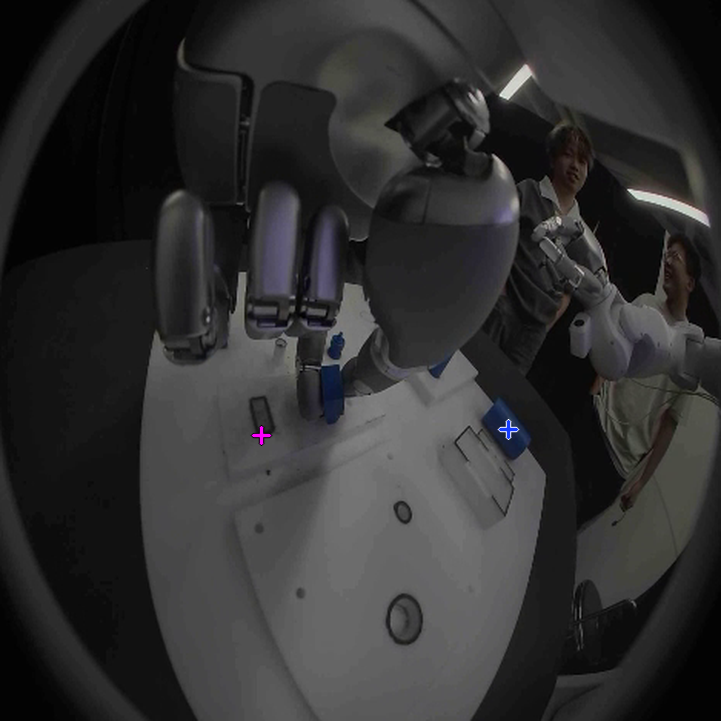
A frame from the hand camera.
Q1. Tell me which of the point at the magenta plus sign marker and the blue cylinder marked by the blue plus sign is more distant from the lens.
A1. the blue cylinder marked by the blue plus sign

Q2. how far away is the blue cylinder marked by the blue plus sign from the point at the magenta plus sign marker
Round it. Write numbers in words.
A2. ten inches

